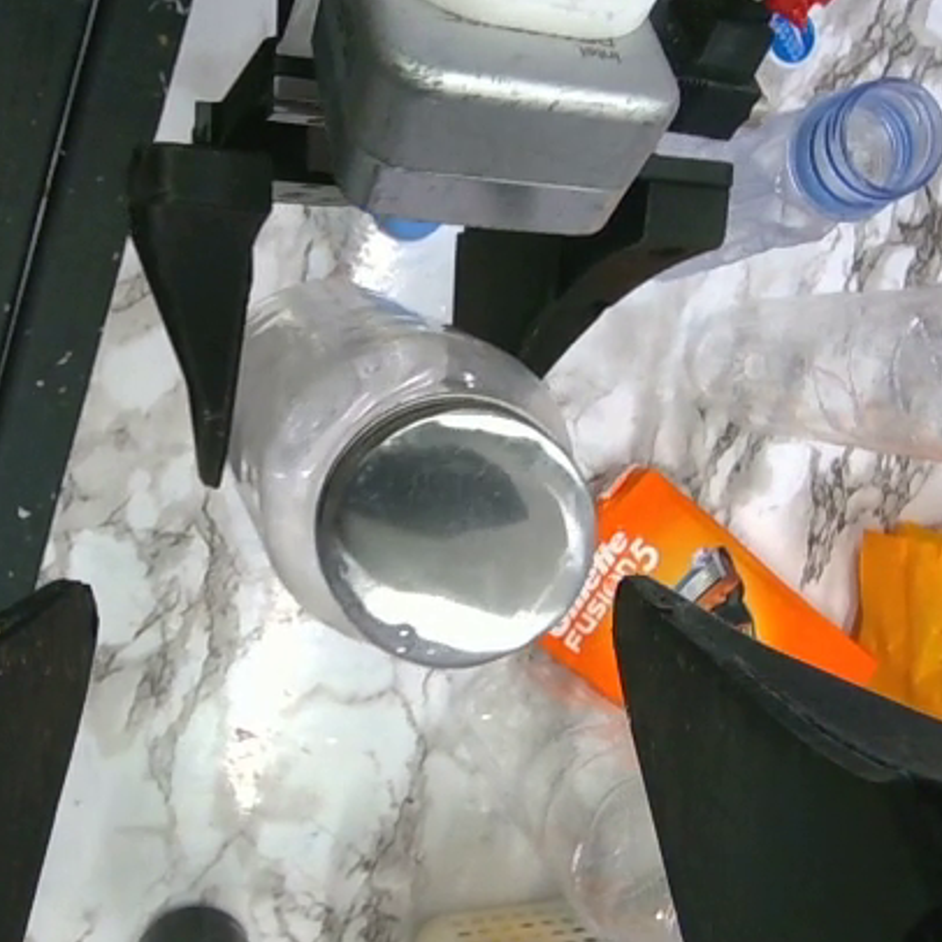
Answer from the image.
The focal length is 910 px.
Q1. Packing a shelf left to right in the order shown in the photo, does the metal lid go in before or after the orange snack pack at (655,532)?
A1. before

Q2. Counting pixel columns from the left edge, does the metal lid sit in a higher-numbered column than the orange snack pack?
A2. no

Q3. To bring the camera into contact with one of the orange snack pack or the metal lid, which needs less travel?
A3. the metal lid

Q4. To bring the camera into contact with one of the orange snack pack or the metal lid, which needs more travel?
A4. the orange snack pack

